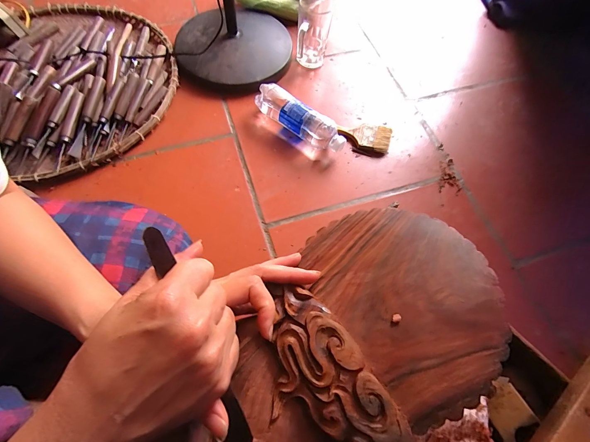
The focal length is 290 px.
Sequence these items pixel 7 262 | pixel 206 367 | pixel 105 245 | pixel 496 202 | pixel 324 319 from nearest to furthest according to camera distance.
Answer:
pixel 206 367 < pixel 324 319 < pixel 7 262 < pixel 105 245 < pixel 496 202

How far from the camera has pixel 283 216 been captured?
1.791 ft

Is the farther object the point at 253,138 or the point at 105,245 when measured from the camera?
the point at 253,138

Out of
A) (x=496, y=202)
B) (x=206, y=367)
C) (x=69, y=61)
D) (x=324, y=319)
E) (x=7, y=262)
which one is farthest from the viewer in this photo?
(x=69, y=61)

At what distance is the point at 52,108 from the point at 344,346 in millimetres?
691

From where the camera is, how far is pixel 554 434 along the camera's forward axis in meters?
0.287

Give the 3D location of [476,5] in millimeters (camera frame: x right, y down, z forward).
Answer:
(574, -680, 924)

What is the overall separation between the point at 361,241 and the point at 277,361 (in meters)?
0.126

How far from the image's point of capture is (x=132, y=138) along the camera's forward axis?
575mm

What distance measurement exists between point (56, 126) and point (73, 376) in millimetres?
602

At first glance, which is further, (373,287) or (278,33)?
(278,33)

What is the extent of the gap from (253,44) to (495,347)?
0.744 m

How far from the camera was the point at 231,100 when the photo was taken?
653 millimetres

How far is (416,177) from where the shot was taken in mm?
592

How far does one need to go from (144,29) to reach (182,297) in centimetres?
82.3

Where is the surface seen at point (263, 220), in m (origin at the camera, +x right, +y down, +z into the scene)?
(-0.057, -0.001, 0.537)

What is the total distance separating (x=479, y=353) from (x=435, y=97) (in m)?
0.666

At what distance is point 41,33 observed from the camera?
716 millimetres

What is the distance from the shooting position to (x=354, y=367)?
20.8 centimetres

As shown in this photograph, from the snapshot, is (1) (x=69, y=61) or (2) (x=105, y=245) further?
(1) (x=69, y=61)

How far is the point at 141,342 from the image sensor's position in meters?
0.148

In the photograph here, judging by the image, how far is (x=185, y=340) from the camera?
15.1cm

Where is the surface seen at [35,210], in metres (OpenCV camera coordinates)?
(-0.266, -0.010, 0.301)
